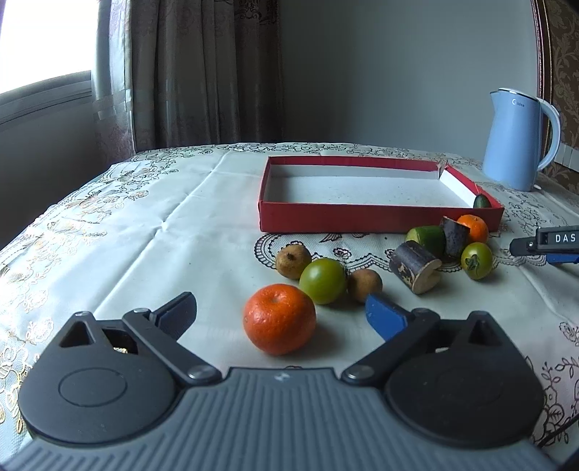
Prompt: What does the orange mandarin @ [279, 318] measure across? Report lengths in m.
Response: Maybe 0.043 m.

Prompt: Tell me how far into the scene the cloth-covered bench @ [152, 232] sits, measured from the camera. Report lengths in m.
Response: Approximately 0.284 m.

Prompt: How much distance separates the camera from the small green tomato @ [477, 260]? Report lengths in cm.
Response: 19.4 cm from the camera.

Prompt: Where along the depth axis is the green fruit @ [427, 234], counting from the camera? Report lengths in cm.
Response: Around 22.1 cm.

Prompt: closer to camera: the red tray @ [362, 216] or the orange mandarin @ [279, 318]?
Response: The orange mandarin, I think.

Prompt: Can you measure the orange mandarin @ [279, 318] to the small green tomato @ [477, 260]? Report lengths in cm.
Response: 18.4 cm

